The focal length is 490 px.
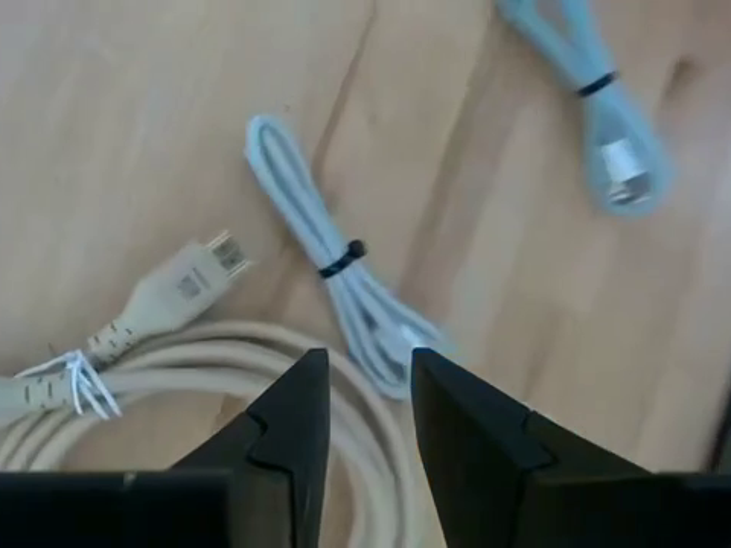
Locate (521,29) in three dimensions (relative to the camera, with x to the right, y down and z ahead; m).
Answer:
(0.062, -0.098, 0.203)

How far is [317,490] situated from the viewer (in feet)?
0.269

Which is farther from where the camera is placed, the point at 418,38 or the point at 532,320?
the point at 532,320

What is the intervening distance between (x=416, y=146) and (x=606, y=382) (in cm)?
13.7

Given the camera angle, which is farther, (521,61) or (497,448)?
(521,61)

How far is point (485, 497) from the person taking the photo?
7.0 cm

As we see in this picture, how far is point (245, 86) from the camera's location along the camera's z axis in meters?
0.169

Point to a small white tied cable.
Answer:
(335, 262)

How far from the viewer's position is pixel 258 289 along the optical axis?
6.78 inches

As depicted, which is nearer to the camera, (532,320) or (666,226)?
(532,320)

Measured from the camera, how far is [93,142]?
152mm

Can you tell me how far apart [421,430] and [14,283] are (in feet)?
0.433

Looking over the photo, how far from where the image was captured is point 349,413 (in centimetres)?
18.2

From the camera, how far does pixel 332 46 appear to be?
0.180 meters

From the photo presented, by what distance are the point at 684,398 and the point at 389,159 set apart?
0.609 ft

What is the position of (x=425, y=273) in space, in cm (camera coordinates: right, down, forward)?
(2.3, 0.0, 19.6)

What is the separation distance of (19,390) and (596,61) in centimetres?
23.1

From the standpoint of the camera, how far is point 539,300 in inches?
8.49
